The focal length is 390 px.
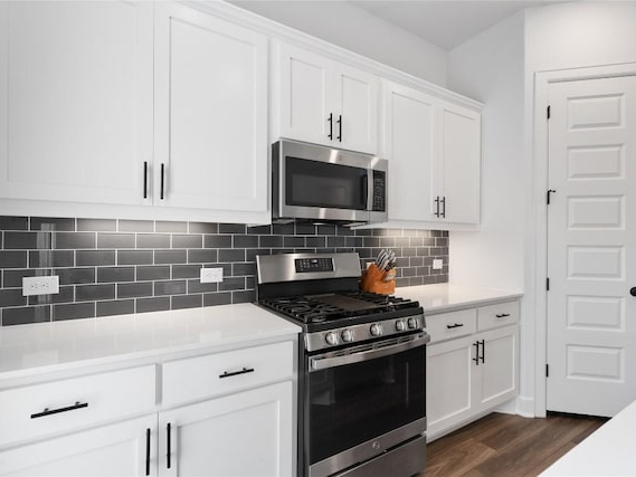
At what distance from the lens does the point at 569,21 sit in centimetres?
288

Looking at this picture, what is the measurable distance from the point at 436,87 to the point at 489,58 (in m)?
0.83

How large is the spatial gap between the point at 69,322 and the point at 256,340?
0.87m

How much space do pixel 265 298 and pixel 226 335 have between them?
71 cm

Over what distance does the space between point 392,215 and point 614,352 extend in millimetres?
1917

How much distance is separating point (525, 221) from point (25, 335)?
10.3 ft

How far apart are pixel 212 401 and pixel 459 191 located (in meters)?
2.35

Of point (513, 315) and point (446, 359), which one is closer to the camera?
point (446, 359)

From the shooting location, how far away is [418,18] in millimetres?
3083

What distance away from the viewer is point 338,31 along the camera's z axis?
2797mm

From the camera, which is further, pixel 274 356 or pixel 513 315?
pixel 513 315

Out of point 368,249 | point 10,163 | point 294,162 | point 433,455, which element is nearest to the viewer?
point 10,163

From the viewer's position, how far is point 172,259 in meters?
2.05

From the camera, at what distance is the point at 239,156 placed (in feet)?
6.33

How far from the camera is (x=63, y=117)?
1508 millimetres

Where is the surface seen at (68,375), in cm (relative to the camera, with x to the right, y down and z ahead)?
(-79, 44, 125)

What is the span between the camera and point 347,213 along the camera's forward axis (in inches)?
88.0

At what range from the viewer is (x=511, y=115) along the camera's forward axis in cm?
308

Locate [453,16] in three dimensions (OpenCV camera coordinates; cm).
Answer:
(106, -174, 307)

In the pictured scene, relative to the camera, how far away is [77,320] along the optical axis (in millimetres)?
1794

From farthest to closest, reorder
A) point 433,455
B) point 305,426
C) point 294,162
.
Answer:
point 433,455, point 294,162, point 305,426

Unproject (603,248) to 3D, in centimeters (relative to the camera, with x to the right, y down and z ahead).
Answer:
(206, 7, 283)

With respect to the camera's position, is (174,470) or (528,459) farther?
(528,459)
